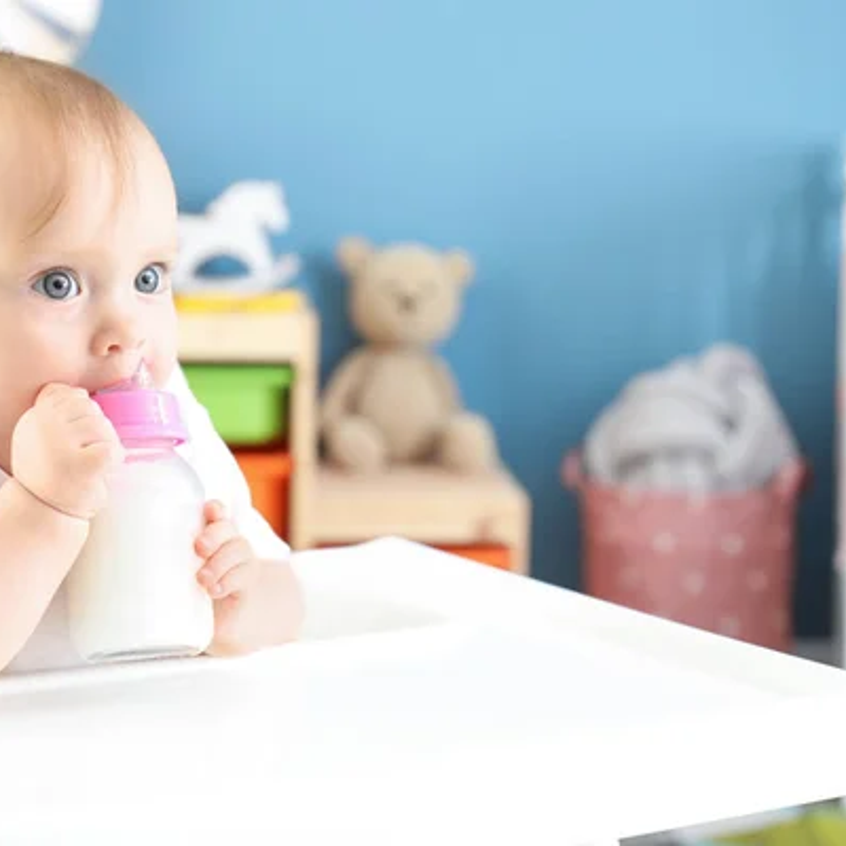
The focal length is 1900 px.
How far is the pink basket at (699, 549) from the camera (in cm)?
273.2
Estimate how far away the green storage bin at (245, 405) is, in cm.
255.1
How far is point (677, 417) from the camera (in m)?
2.760
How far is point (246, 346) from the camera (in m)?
2.529
